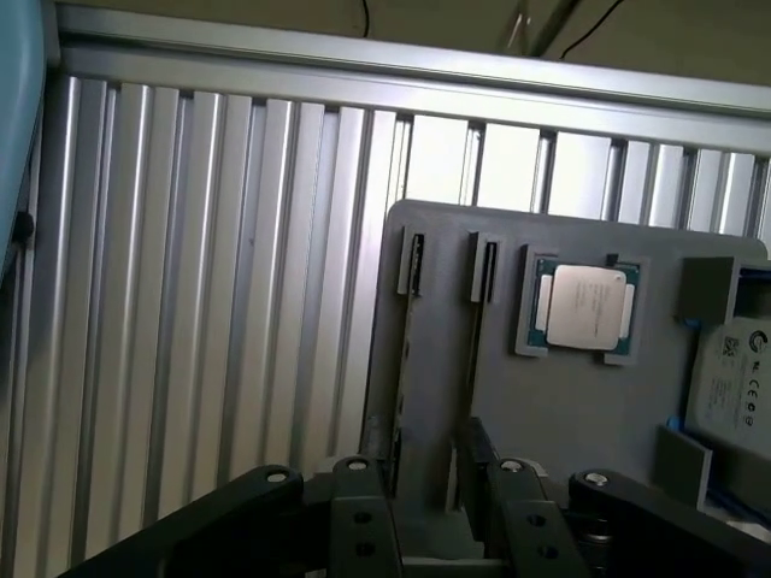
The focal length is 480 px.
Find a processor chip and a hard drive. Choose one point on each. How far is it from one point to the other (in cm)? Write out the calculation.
Processor chip: pixel (587, 307), depth ~ 24.3 cm
Hard drive: pixel (735, 379), depth ~ 22.1 cm
Difference across the image ~ 7.0 cm
Depth difference = 24.3 - 22.1 = 2.2 cm
Total distance = sqrt(difference across the image**2 + depth difference**2) = sqrt(7.0**2 + 2.2**2) = 7.3 cm
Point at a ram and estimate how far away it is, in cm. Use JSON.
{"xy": [408, 349], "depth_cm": 25.4}
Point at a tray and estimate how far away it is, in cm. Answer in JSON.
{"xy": [566, 411], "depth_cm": 25.8}
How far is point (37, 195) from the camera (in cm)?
26.0
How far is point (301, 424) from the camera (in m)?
0.27
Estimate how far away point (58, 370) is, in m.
0.27
